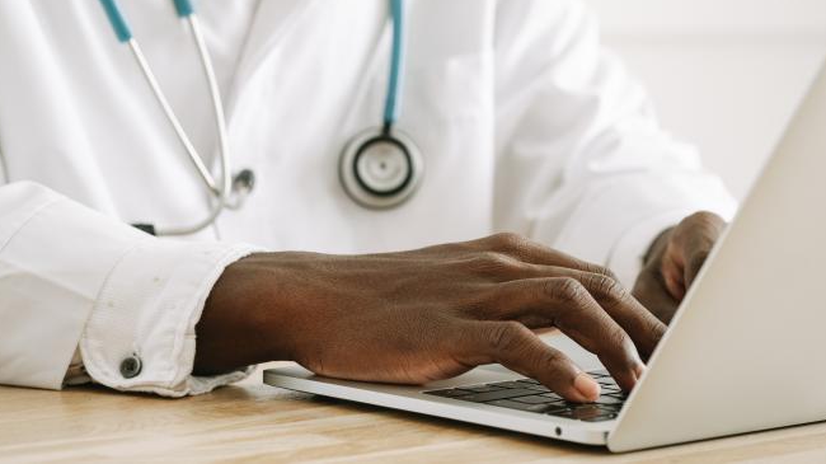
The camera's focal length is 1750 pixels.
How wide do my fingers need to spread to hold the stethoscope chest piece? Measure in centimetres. 4.9
